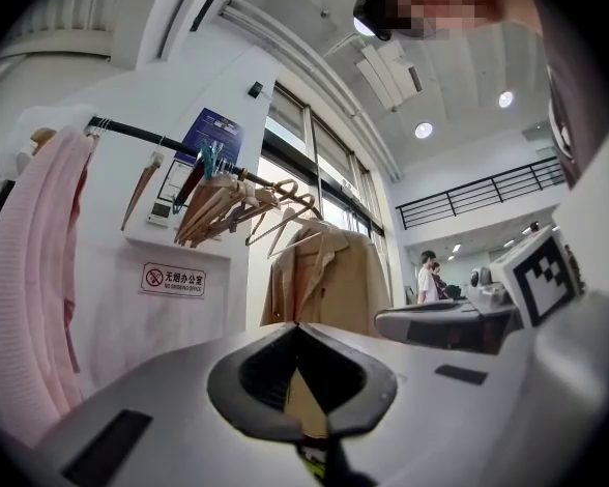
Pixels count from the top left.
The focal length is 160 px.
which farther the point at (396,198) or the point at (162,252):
the point at (396,198)
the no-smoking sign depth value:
48 cm
